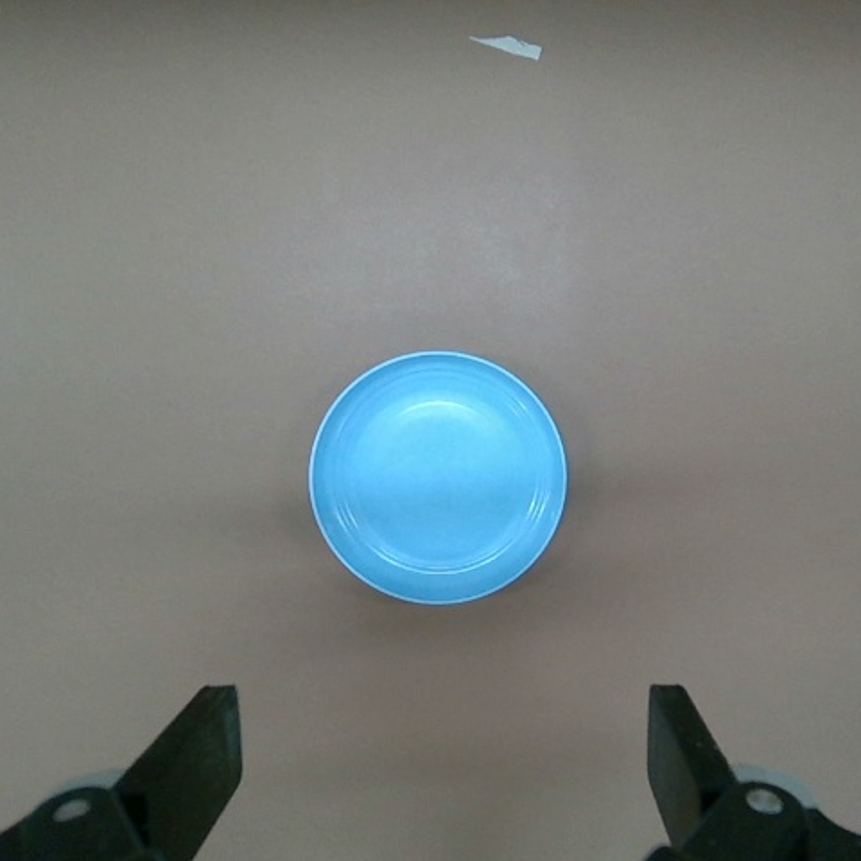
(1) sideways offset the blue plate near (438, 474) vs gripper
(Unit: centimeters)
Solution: 3 cm left
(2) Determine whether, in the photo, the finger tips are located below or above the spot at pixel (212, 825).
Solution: above
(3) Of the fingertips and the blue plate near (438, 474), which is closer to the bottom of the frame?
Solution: the fingertips
